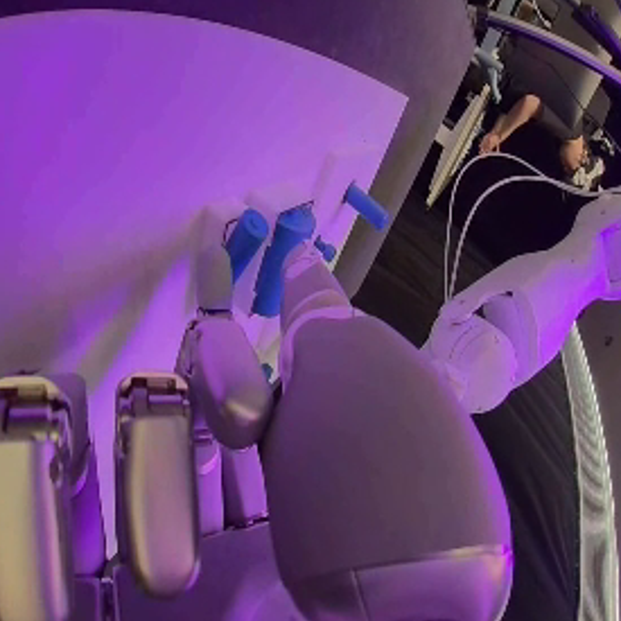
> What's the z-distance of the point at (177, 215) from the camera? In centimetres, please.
12.1 cm
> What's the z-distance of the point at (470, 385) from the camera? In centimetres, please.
29.6 cm
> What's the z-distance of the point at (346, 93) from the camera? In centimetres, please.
19.7 cm
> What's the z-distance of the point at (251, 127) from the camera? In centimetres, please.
13.6 cm
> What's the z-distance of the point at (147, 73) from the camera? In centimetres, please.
7.8 cm
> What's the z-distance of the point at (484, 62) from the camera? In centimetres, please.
99.0 cm
